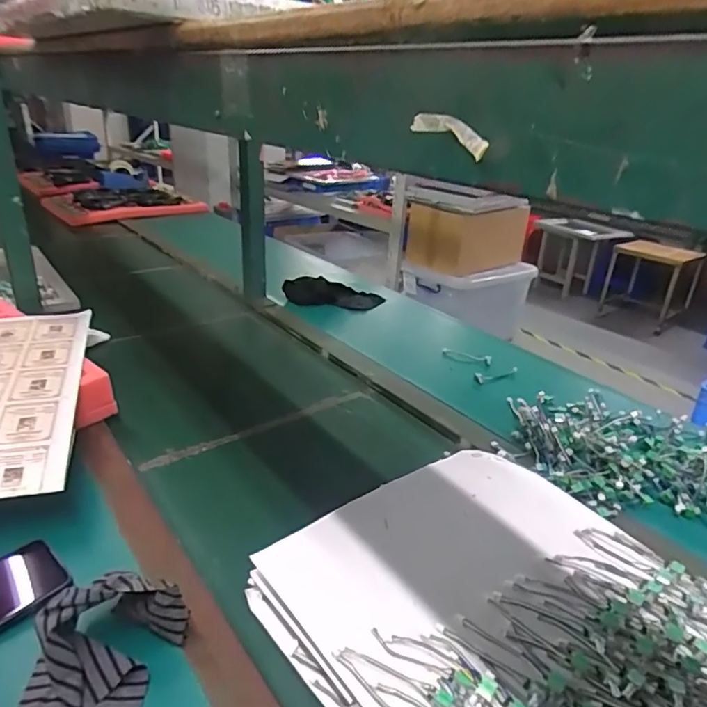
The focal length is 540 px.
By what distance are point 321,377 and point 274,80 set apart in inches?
27.81

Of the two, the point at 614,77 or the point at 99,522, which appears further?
the point at 99,522

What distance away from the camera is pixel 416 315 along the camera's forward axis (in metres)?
1.28

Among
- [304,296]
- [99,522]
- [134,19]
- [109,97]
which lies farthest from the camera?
[304,296]

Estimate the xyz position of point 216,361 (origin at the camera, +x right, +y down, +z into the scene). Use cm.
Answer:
(-24.7, 1.4, 96.8)

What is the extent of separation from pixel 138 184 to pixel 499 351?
5.892 feet

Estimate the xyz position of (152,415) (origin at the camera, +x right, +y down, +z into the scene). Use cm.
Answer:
(-30.5, 9.4, 81.5)

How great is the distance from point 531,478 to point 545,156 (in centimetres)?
59.1

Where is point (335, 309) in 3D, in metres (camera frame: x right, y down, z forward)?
(-0.041, -0.102, 1.238)

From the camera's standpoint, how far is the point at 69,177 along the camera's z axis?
2.39 meters

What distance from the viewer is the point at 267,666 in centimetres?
47.3

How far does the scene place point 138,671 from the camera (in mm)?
439

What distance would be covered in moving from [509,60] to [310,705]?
477 millimetres

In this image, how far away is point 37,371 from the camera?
747mm

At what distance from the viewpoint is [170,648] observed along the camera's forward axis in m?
0.46

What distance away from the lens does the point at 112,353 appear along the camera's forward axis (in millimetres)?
959

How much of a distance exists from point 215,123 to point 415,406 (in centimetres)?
63.2

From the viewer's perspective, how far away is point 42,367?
75.5cm

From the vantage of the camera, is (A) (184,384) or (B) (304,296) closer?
(A) (184,384)

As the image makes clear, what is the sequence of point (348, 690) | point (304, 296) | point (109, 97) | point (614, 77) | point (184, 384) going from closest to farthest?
point (614, 77) → point (348, 690) → point (109, 97) → point (184, 384) → point (304, 296)

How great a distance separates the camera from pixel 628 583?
0.51 meters

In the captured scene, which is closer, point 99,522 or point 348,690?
point 348,690

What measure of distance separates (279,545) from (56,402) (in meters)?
0.37
